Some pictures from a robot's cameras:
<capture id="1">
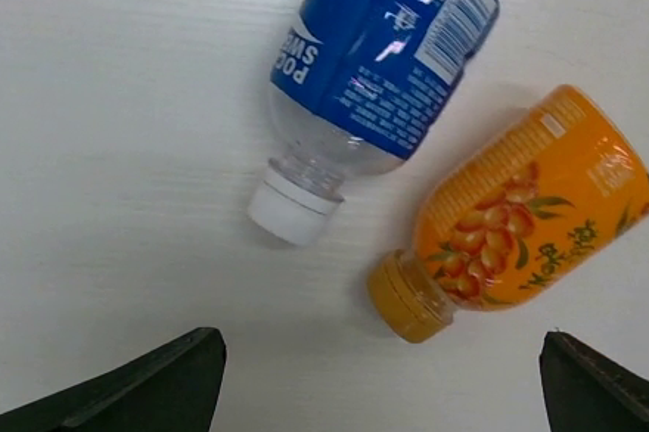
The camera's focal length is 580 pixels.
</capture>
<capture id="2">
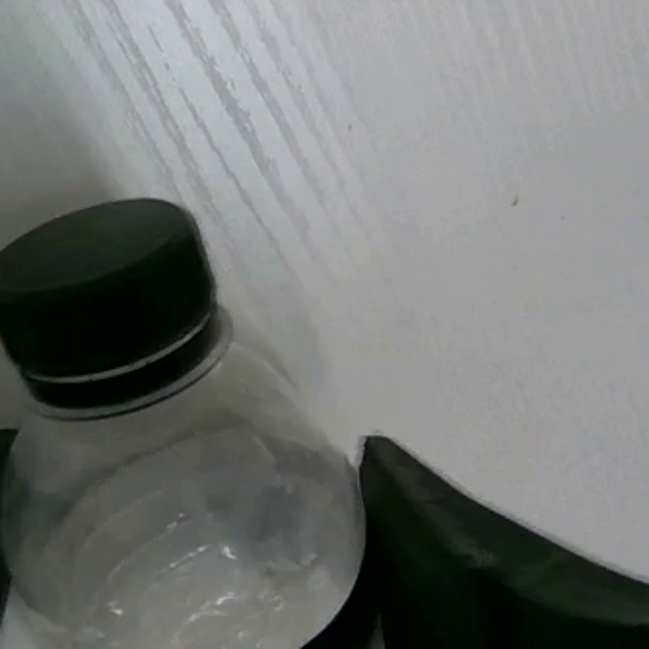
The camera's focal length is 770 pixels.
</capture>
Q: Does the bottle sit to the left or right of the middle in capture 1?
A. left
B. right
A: B.
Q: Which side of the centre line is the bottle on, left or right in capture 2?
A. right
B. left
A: B.
